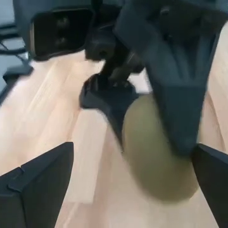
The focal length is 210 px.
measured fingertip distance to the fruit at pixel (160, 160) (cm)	1.3
